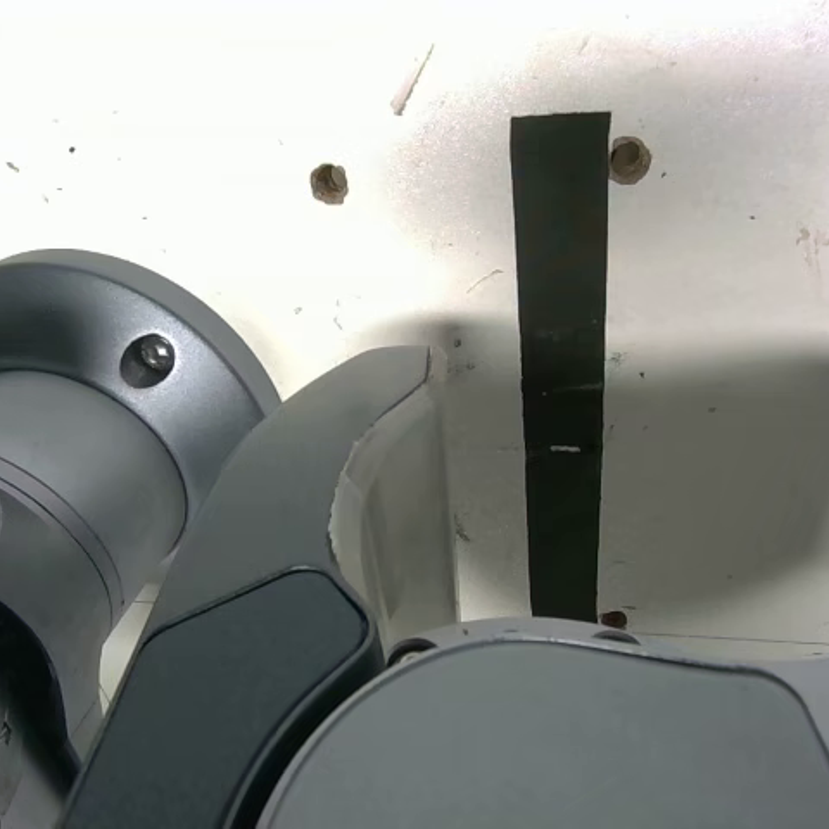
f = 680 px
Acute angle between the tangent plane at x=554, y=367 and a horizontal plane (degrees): 0°
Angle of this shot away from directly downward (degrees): 33°
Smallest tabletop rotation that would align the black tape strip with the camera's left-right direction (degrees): 83°
